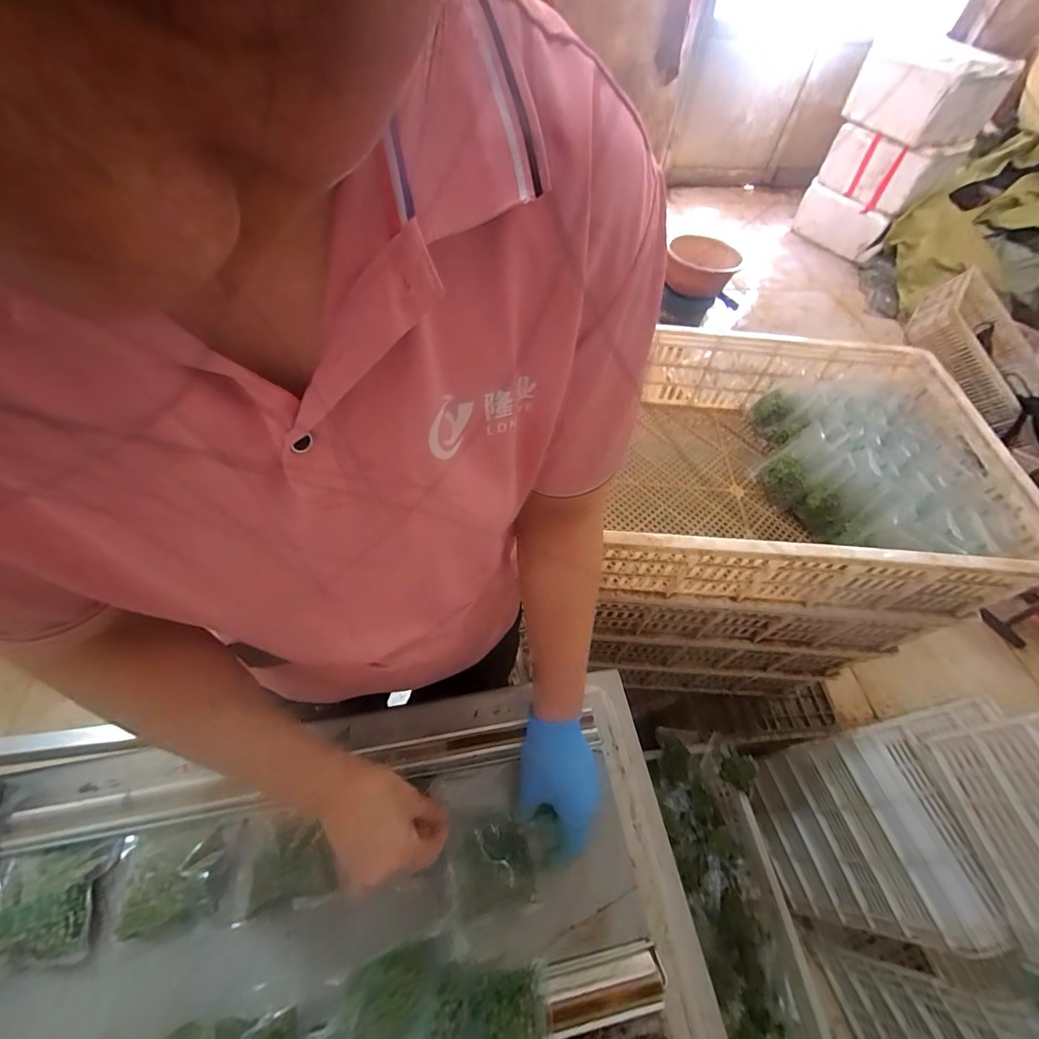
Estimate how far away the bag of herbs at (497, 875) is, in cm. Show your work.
Edges: (491, 814), (491, 914)
Physical size ≈ 9.9 cm
Size in pixels = 914 - 814 = 100 px
Focal length ≈ 450 px
Distance from the camera = focal length * physical size / size in pixels = 450 * 9.9 / 100 = 44.5 cm
